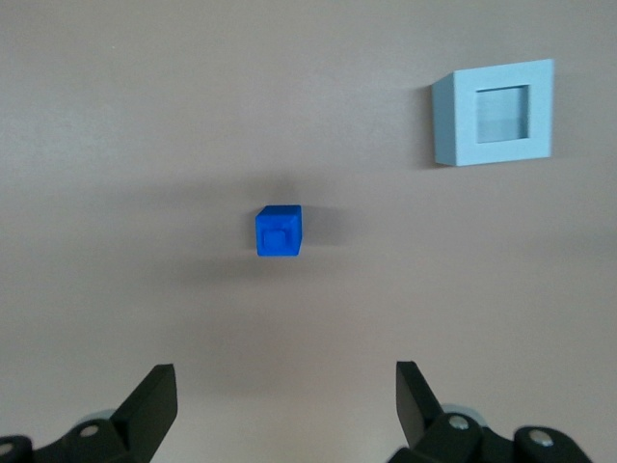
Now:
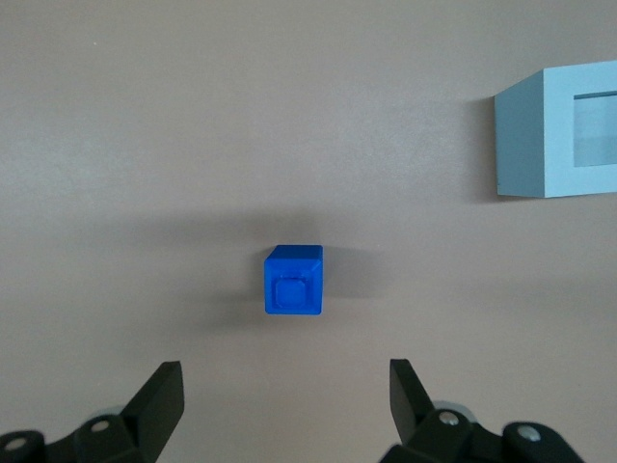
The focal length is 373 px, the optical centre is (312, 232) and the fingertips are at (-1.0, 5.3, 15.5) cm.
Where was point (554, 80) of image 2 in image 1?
[462, 79]
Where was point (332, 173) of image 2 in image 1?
[306, 148]
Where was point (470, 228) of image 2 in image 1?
[415, 189]
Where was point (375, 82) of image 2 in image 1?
[338, 75]
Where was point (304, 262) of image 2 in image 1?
[285, 217]
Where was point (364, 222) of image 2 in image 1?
[333, 186]
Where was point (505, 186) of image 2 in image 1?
[439, 156]
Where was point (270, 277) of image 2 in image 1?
[259, 229]
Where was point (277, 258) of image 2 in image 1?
[265, 215]
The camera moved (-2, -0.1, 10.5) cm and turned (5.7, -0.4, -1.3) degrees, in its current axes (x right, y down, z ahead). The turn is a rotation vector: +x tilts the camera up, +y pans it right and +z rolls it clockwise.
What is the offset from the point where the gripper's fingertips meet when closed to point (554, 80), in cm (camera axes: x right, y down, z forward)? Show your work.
Same point in image 1: (462, 79)
Lens distortion: small
With the camera's turn undone = (462, 79) rotated by (-5.7, 0.4, 1.3) degrees = (463, 124)
Disparity in x = 463 − 554 = -91 px
Pixels from centre = 463 − 312 = 151 px
Depth = (focal length × move right − pixels from centre × move ahead) / disparity = (373 × (-2) − 151 × 10.5) / (-91) = (-746 − 1585.5) / (-91) = -2331.5 / (-91) = 25.6 cm
Right of the camera ≈ 16.8 cm
Down from the camera ≈ -10.6 cm
Offset = (right, down, depth) − fingertips = (16.8, -10.6, 25.6) − (-1.0, 5.3, 15.5) = (17.8, -15.9, 10.1) cm
Would the fingertips close on that exact spot? no
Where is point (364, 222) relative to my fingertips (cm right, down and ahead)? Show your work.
Same point in image 1: (333, 186)
Lens distortion: small
With the camera's turn undone = (333, 186) rotated by (-5.7, 0.4, 1.3) degrees = (336, 224)
Disparity in x = 336 − 364 = -28 px
Pixels from centre = 336 − 312 = 24 px
Depth = (focal length × move right − pixels from centre × move ahead) / disparity = (373 × (-2) − 24 × 10.5) / (-28) = (-746 − 252) / (-28) = -998 / (-28) = 35.6 cm
Right of the camera = (x − centre x) × depth / focal length = (364 − 312) × 35.6 / 373 = 5.0 cm
Down from the camera = (y − centre y) × depth / focal length = (222 − 232) × 35.6 / 373 = -1.0 cm
Offset = (right, down, depth) − fingertips = (5.0, -1.0, 35.6) − (-1.0, 5.3, 15.5) = (6.0, -6.3, 20.1) cm
Would the fingertips close on that exact spot? no
